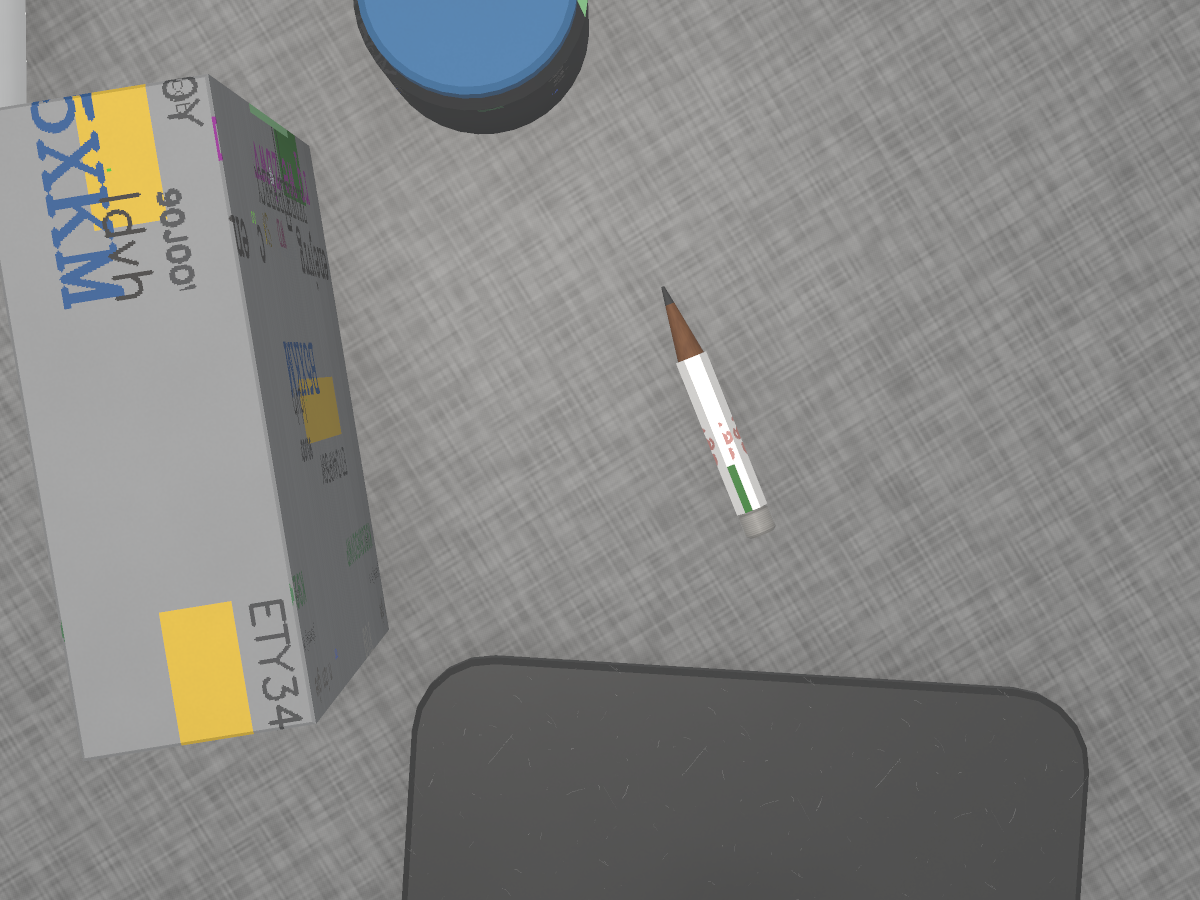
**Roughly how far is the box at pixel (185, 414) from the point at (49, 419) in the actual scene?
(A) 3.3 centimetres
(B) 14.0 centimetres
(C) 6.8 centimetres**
A

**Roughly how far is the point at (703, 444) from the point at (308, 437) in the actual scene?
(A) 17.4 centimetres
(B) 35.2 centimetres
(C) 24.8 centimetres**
A

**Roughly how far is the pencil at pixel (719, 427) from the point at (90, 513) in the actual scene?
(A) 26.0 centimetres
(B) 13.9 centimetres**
A

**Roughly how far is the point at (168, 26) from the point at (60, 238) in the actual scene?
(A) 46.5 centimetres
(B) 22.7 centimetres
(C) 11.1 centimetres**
B

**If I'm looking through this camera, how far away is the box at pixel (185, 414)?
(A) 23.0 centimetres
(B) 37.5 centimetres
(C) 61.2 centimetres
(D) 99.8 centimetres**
C

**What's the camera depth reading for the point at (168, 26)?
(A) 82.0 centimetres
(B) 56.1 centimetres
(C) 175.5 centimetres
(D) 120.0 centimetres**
A

